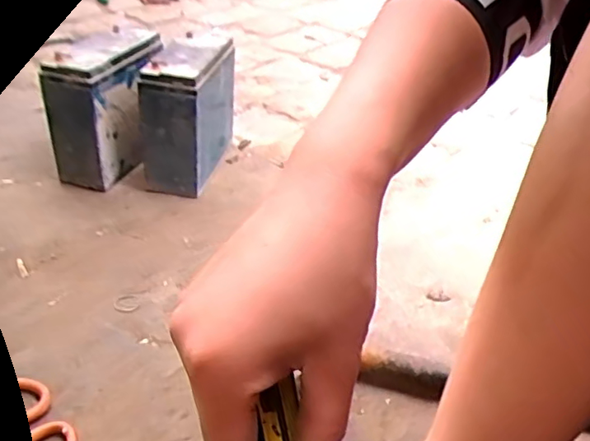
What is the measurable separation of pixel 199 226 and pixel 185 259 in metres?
0.075

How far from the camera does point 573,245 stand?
0.836ft

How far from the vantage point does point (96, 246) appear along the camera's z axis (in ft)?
2.210

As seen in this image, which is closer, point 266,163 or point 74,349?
point 74,349

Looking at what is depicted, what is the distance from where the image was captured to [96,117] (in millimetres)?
728

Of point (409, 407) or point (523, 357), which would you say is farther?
point (409, 407)

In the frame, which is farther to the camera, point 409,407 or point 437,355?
point 437,355

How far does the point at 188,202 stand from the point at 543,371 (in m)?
0.562

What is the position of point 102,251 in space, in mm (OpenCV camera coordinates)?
(-229, 37, 667)

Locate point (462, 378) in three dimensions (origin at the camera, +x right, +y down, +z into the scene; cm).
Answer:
(8.9, 8.4, 29.7)

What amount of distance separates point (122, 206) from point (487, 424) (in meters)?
0.580

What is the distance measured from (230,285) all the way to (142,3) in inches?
61.68

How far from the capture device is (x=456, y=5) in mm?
274

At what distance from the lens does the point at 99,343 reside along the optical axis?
541 mm

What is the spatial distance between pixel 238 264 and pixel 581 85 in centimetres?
17.1

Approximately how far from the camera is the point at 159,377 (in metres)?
0.510

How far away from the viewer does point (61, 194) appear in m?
0.765

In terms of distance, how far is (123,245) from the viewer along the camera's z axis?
26.80 inches

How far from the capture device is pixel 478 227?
767mm

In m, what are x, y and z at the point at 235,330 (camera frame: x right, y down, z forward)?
(-0.022, 0.040, 0.204)

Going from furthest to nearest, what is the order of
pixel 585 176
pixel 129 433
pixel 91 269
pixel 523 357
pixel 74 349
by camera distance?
pixel 91 269 → pixel 74 349 → pixel 129 433 → pixel 523 357 → pixel 585 176

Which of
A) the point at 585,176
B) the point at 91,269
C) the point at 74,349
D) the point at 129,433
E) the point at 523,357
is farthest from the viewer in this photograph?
the point at 91,269

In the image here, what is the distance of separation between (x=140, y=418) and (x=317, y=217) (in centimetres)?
34.3
